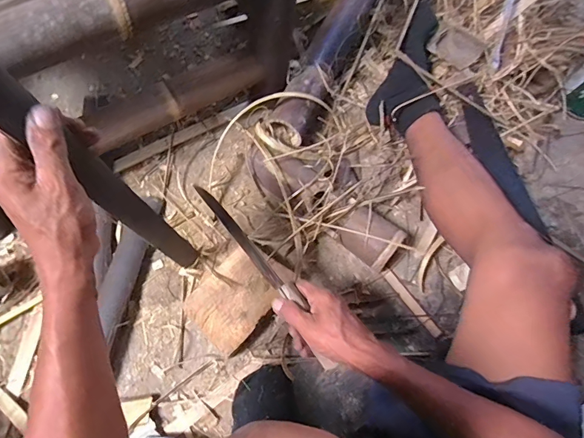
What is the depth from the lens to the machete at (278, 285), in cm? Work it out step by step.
Edge pixels: (201, 187), (333, 369)
True size parallel to the image plane: about 30.7 cm
Size in pixels = sqrt((333 - 201)^2 + (369 - 187)^2) = 225 px
Focal length: about 400 px
Distance from the camera = focal length * true size / size in pixels = 400 * 30.7 / 225 = 54.6 cm
